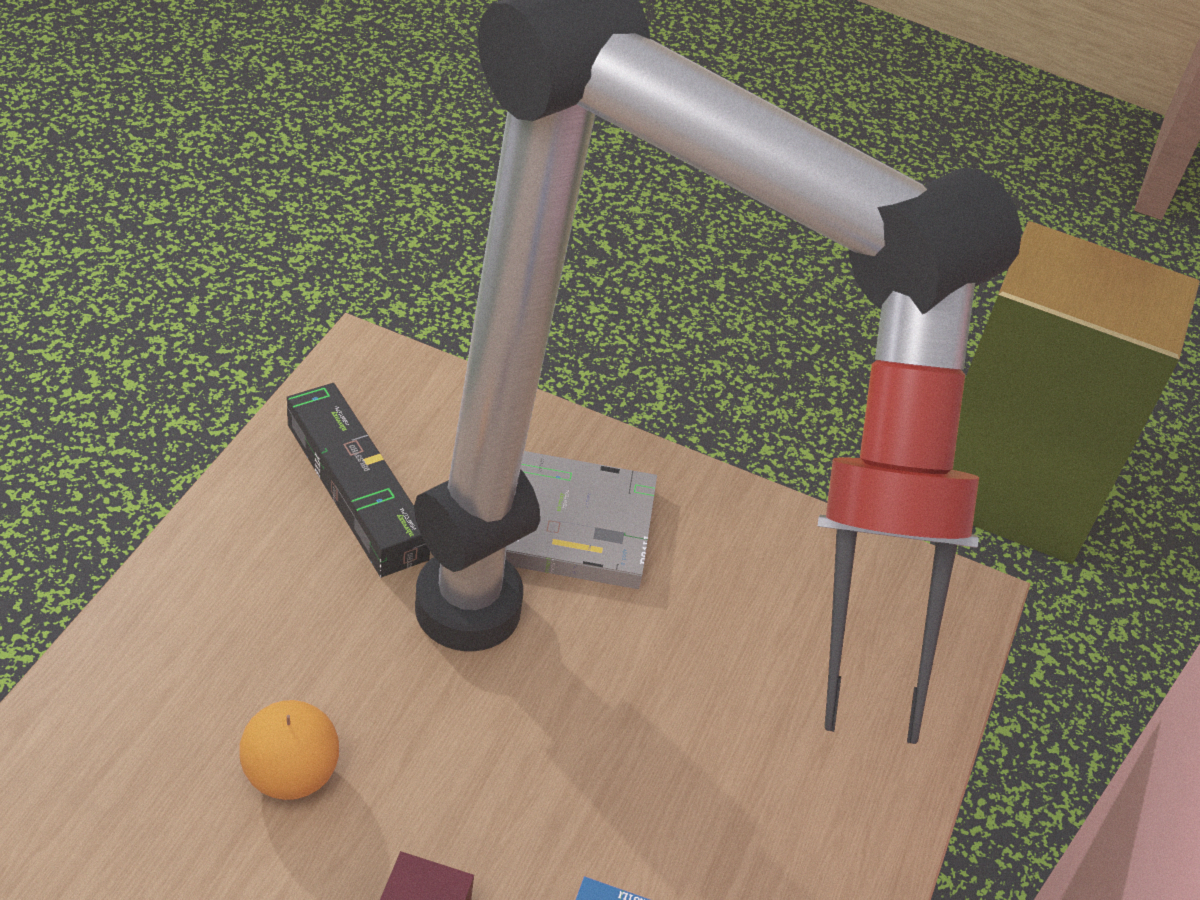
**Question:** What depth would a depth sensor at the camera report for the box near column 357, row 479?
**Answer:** 1.36m

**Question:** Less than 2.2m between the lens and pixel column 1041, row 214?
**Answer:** No

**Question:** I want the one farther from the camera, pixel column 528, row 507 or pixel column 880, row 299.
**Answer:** Pixel column 528, row 507

